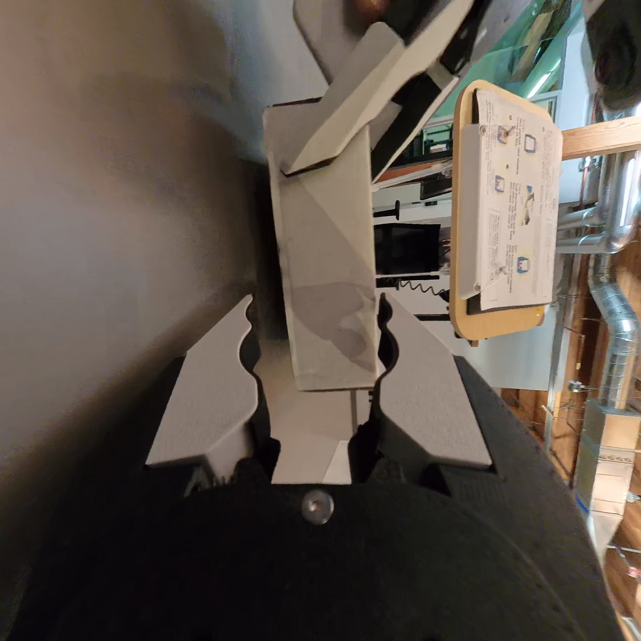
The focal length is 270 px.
[request] How far away does the spot at pixel (297, 68) sit from the point where this was shot, in meters?
[reply] I'd estimate 0.24 m.
[request] Let me know the depth of the spot at pixel (574, 192). Use meters.
[reply] Looks like 3.08 m.
[request] Distance of the spot at pixel (599, 499) from the lens, in meters?
[reply] 2.78 m from the camera.
[request] I'd like the distance from the camera to the spot at pixel (444, 438). Use meters.
[reply] 0.07 m, roughly.
